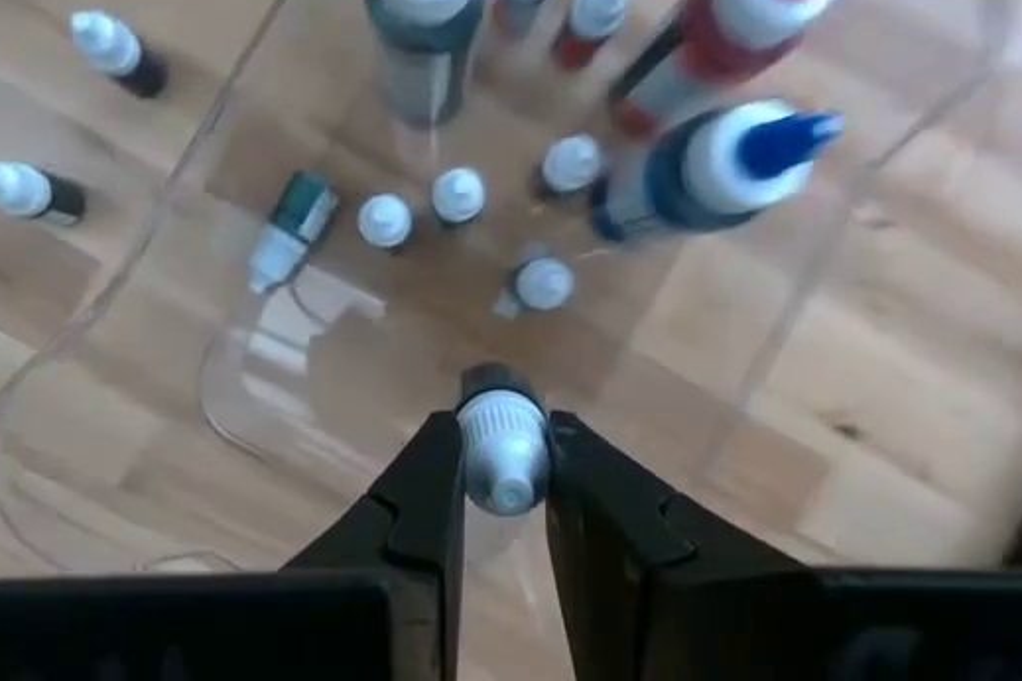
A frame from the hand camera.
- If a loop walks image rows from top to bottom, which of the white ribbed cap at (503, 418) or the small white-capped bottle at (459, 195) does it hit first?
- The small white-capped bottle.
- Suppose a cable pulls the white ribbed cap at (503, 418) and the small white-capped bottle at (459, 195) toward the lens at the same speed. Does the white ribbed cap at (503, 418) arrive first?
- Yes.
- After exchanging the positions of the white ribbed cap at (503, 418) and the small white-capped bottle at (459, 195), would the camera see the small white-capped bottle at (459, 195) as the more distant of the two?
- No.
